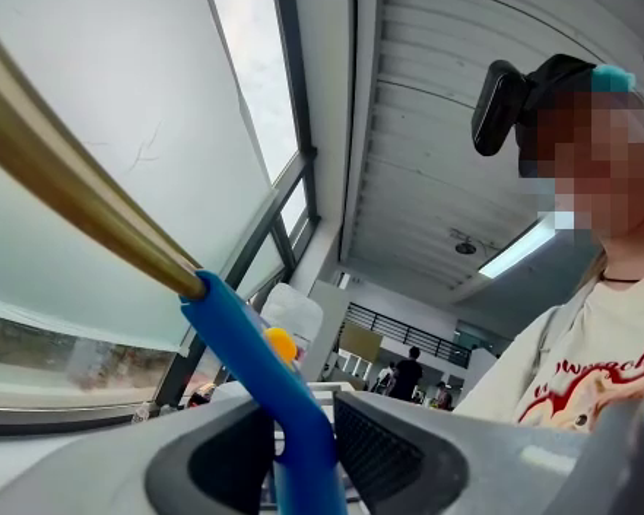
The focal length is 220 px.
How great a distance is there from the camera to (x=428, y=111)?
1.374m

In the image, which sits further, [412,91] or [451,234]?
[451,234]

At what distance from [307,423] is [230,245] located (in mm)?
1242

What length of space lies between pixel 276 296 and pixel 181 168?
0.622 meters

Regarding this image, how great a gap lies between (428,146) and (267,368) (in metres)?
1.975

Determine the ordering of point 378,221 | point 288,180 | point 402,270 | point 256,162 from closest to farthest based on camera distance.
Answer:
point 256,162 → point 288,180 → point 378,221 → point 402,270

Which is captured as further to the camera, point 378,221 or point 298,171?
point 378,221

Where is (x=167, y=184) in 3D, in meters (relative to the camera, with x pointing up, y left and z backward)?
(0.282, 0.554, -0.680)

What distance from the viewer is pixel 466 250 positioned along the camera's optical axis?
1.817 m

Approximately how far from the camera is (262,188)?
1.287 meters

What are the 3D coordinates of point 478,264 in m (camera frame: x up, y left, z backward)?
(-0.048, -1.828, -2.330)

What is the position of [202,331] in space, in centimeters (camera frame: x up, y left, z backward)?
(-2.5, 4.1, -6.6)

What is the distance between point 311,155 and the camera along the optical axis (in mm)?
1719

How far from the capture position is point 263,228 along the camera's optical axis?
1364 mm

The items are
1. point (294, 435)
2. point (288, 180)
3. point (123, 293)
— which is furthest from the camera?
point (288, 180)

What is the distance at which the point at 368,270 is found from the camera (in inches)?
134.26

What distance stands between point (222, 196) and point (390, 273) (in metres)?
2.840

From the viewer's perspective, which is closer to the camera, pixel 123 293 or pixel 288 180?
pixel 123 293

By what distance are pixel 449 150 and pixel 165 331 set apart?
2.217 meters

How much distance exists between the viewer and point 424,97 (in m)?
1.302

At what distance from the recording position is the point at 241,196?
112.5cm

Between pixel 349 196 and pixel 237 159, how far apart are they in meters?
1.314

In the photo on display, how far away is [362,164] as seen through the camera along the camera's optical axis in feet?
5.839
